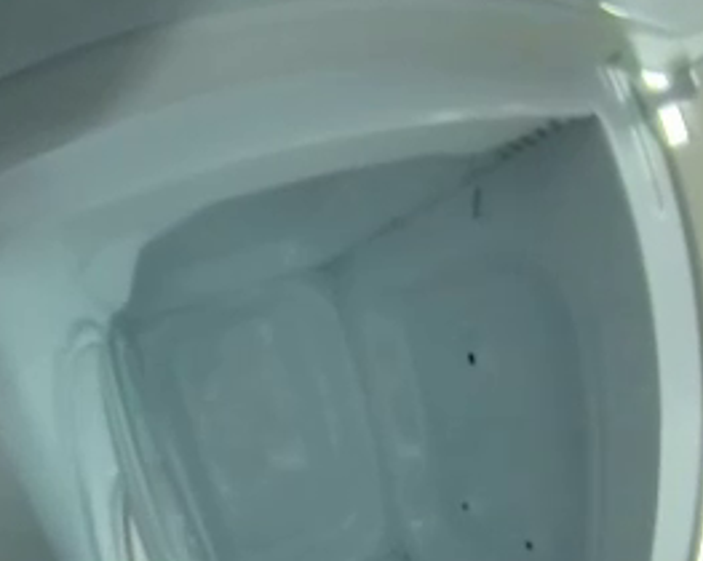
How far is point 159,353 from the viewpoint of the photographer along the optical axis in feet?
1.018

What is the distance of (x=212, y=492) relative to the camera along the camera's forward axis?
305 mm

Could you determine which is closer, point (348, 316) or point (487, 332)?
point (487, 332)

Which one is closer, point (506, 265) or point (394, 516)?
point (506, 265)

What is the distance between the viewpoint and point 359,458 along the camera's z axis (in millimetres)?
354

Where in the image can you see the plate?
(148, 468)

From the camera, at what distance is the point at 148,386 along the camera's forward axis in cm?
29.8

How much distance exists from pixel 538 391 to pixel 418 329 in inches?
3.82

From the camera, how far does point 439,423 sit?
0.292 meters

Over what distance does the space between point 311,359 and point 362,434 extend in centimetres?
8.3

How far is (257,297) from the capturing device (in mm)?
350

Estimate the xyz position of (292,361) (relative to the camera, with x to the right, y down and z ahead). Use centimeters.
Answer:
(-4.9, 6.9, 35.2)

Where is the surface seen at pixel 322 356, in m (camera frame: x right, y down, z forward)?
(-0.024, 0.065, 0.360)

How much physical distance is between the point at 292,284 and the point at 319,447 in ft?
0.481

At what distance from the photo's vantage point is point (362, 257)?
0.320 m

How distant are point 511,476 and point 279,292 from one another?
0.227m

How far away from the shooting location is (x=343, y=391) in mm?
360
